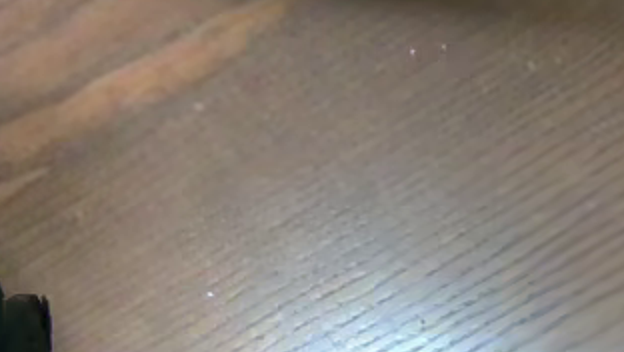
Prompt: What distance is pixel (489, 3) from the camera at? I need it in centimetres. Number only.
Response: 22.2

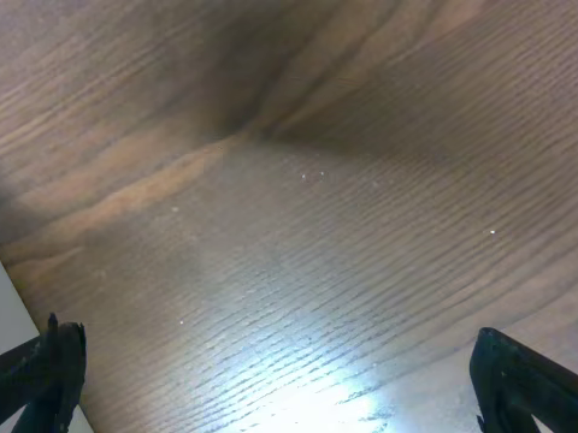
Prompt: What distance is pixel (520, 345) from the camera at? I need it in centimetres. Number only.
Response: 8.3

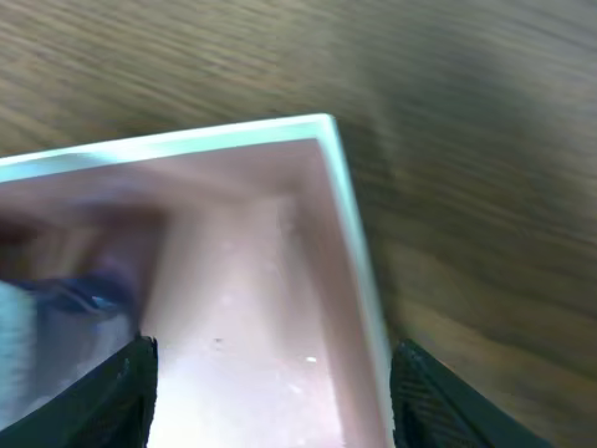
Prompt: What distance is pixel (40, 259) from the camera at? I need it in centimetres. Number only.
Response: 18.7

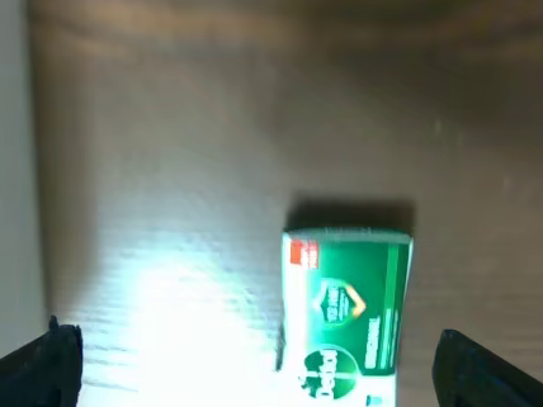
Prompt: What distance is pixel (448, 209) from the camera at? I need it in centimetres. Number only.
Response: 19.9

